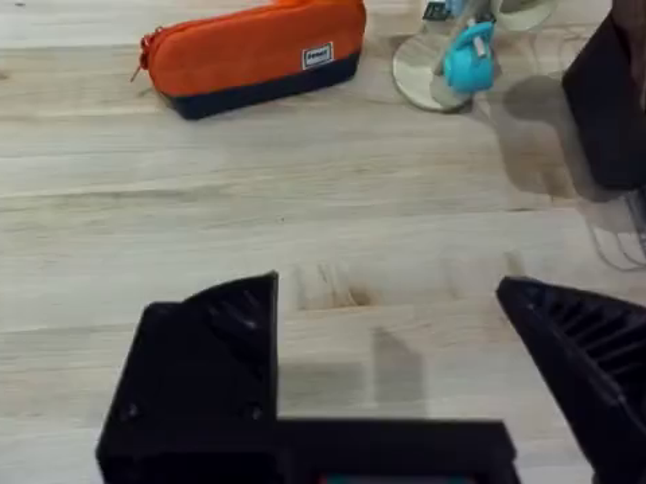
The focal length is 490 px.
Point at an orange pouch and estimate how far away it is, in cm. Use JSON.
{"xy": [255, 54], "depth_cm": 49.4}
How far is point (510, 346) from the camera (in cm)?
48.5
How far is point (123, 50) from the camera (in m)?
0.569
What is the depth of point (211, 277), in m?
0.493
